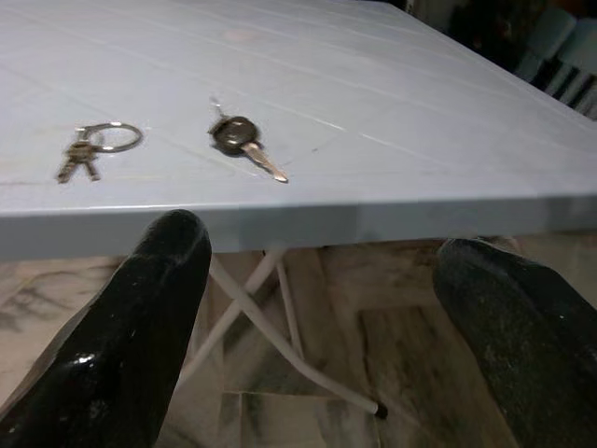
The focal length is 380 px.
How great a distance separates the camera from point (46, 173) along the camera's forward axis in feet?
0.841

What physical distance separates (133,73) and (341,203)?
0.288 meters

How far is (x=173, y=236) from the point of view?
0.275 feet

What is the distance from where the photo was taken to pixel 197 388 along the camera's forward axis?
2.840 ft

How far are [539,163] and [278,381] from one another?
2.460ft

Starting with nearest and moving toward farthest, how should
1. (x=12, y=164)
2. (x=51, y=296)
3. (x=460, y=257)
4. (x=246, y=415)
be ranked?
1. (x=460, y=257)
2. (x=12, y=164)
3. (x=246, y=415)
4. (x=51, y=296)

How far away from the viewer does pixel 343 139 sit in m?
0.333

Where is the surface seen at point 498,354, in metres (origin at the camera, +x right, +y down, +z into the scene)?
(0.039, 0.027, 0.076)

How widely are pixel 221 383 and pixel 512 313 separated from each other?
2.987 feet

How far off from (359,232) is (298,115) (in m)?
0.140

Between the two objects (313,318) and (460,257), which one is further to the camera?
(313,318)

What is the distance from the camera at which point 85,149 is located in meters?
0.279

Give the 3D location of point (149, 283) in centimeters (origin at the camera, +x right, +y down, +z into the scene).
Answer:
(-2.7, 1.1, 6.7)

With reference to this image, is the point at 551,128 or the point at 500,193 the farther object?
the point at 551,128

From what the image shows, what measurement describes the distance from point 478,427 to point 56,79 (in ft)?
3.354

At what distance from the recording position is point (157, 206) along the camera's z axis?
241 mm

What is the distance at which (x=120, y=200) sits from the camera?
24.2 centimetres

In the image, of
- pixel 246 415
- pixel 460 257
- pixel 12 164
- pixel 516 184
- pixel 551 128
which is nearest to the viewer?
pixel 460 257

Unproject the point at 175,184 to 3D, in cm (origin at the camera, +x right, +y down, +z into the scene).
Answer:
(-8.7, -2.6, 26.0)

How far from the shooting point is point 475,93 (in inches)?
18.46

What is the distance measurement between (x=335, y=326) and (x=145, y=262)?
3.292 ft

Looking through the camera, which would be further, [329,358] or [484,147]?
[329,358]

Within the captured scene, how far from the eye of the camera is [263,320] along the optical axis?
66.6cm
